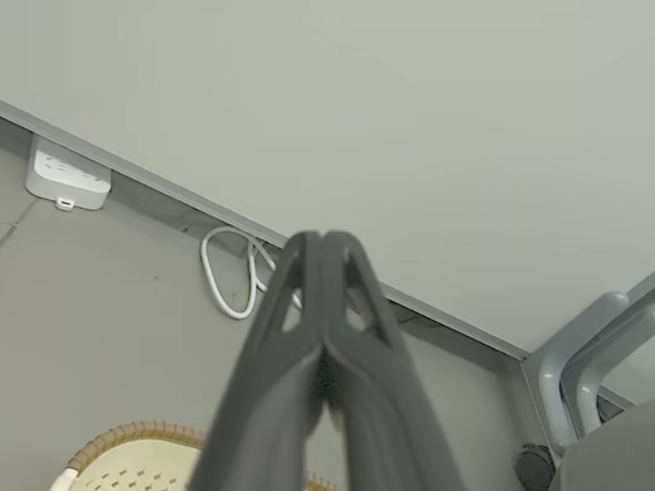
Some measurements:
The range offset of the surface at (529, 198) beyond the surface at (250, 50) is 109 millimetres.
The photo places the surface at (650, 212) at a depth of 756 millimetres.
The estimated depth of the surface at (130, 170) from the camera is 740 millimetres.
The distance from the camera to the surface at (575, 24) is 610 millimetres.
